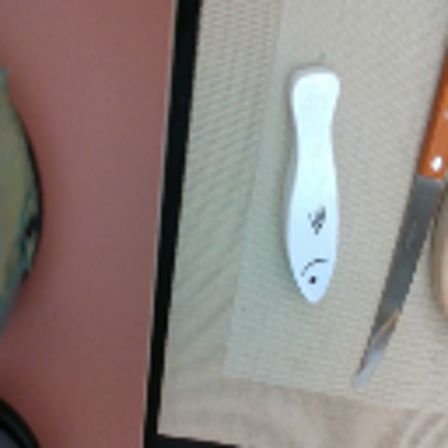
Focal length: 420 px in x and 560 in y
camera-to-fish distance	26.2cm
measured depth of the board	27.8cm
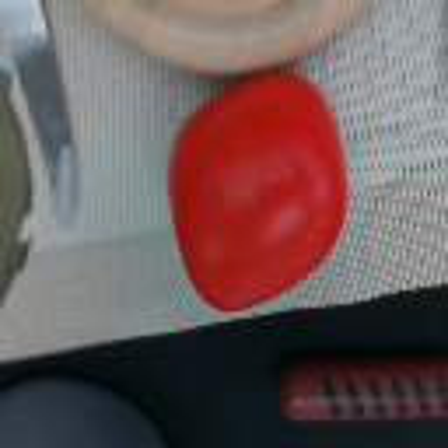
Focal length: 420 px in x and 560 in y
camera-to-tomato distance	12.3cm
